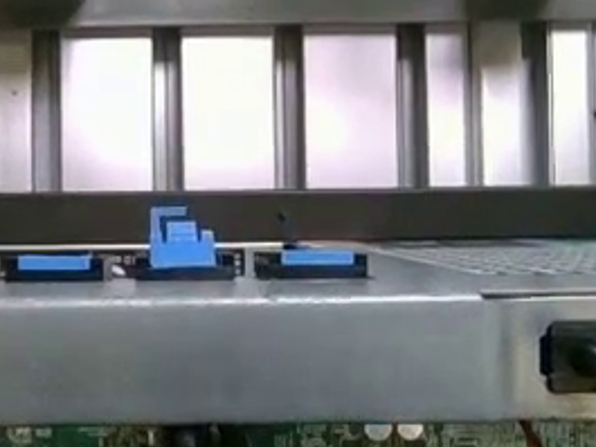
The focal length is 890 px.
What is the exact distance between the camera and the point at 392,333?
119 mm

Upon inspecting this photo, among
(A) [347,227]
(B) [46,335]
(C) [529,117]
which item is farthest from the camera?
(C) [529,117]

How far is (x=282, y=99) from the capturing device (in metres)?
0.291

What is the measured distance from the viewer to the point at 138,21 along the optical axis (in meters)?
0.279

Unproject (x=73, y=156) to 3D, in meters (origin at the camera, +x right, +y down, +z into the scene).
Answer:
(-0.073, -0.022, 0.279)

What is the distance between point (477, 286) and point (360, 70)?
6.83 inches

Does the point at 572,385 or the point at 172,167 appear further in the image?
the point at 172,167

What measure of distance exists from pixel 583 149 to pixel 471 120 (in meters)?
0.037

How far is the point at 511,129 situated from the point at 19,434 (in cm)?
18.4

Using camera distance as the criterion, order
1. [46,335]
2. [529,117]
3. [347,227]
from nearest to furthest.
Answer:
[46,335] < [347,227] < [529,117]

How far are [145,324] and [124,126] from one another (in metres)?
0.178

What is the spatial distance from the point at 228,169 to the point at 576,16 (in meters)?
0.122

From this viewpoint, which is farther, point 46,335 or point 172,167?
point 172,167

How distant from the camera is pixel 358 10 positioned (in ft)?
0.955

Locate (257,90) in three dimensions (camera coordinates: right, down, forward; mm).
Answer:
(-14, -43, 289)

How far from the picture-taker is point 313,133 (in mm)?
292

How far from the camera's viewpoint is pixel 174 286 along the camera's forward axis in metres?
0.127

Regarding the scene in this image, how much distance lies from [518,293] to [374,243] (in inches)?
5.85

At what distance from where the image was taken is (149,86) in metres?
0.284

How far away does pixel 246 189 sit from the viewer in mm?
272

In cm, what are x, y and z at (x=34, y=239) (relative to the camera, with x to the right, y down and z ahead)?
(-8.0, 0.5, 26.1)

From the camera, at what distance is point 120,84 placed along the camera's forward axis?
0.926 ft

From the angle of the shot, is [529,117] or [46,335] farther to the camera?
[529,117]
